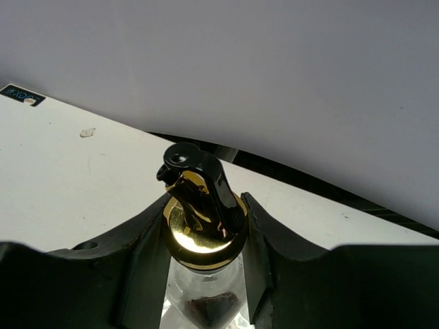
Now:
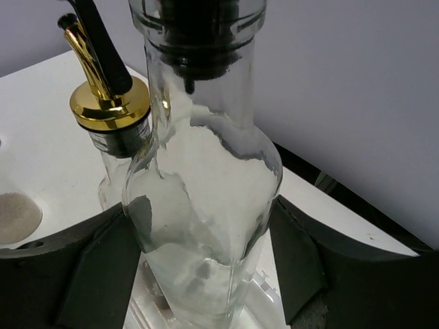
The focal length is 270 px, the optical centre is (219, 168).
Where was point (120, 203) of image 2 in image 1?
on the gripper
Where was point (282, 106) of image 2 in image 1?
[244, 121]
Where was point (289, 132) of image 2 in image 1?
[254, 141]
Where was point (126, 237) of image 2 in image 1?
on the gripper
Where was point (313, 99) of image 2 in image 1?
[273, 113]
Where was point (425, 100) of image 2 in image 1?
[368, 106]
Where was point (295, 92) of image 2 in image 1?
[256, 109]
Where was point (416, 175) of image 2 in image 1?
[368, 160]
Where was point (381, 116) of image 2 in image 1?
[335, 121]
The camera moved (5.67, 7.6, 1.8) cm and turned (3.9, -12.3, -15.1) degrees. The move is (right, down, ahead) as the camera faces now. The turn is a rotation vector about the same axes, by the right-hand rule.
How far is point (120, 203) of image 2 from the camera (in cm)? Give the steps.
Same point in image 1: it moves with the camera, so can't triangulate
Depth by eye ~ 12.1 cm
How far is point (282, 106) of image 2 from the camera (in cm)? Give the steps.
Same point in image 1: (244, 121)
Lens distortion: small
Without the rotation = (244, 121) rotated by (-3.9, 12.3, 15.1) degrees = (313, 154)
Parallax in y = 154 - 106 = 48 px
Pixels from centre = 154 - 168 = -14 px
Depth = (focal length * move down - pixels from centre * move ahead) / parallax = (270 * 7.6 - (-14) * 1.8) / 48 = (2052 - (-25.2)) / 48 = 2077.2 / 48 = 43.3 cm
